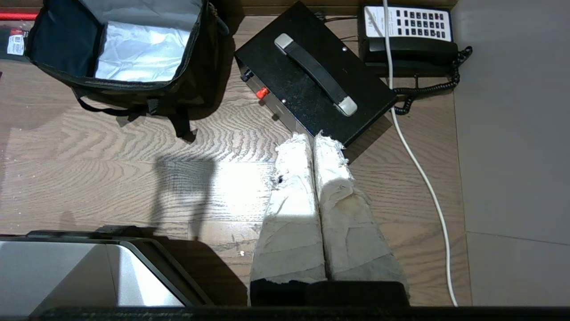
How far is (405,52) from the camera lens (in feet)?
2.02

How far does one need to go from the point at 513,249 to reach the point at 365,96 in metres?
0.37

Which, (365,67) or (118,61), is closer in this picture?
(365,67)

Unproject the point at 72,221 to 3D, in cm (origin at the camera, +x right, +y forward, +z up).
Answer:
(-47.9, 63.8, -13.2)

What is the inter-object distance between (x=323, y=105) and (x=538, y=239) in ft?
1.32

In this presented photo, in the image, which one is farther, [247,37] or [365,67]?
[247,37]

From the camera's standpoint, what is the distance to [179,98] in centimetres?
56.8

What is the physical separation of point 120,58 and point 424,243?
82.8 cm

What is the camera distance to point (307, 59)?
0.53 m

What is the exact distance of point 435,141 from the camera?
655mm

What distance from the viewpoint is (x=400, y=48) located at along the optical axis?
1.997ft

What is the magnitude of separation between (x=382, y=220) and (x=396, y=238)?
0.05m

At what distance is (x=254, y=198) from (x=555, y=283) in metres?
0.52

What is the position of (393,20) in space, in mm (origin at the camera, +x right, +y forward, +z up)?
(241, 648, 319)

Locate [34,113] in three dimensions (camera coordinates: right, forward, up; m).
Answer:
(-0.602, 0.681, 0.116)

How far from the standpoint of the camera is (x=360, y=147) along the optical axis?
65.5 centimetres

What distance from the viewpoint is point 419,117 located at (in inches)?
26.09

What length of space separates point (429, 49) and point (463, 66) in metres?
0.09

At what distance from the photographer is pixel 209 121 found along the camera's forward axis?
0.67 meters

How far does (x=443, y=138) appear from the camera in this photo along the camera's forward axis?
2.153 ft

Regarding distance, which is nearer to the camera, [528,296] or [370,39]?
[528,296]
